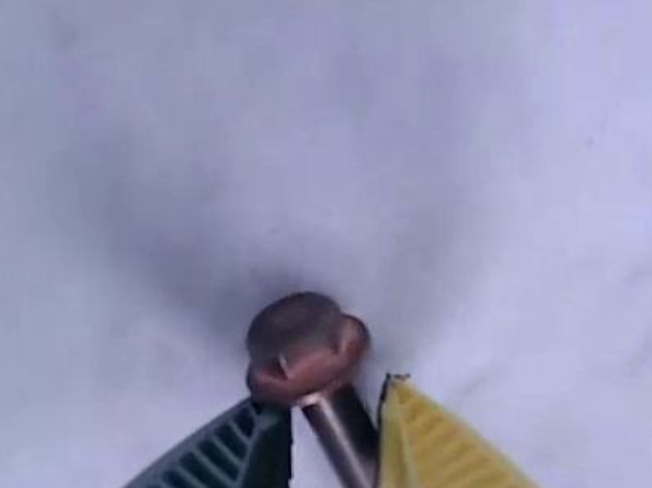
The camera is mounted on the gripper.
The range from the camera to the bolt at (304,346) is 11.1 centimetres.
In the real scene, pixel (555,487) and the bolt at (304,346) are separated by 6.6 centimetres, point to point.
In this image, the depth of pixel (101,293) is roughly 12.7 centimetres.
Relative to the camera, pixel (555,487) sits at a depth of 14.1 centimetres.
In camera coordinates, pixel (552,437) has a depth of 13.7 centimetres.
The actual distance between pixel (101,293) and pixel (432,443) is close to 6.2 centimetres.
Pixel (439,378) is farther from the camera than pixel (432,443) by 2.6 centimetres.
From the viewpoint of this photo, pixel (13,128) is 11.7 centimetres away.
